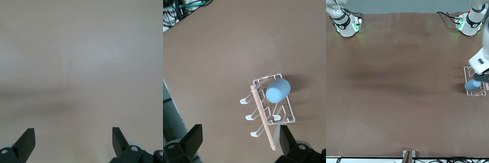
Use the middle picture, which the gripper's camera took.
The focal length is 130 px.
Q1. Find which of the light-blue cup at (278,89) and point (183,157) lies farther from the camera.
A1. The light-blue cup at (278,89)

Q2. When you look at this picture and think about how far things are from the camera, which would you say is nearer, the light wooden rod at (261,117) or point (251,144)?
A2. The light wooden rod at (261,117)

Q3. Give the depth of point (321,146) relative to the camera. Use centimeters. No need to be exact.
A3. 57 centimetres

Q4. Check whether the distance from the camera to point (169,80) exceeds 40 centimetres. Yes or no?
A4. Yes

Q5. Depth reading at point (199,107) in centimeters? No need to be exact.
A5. 82 centimetres

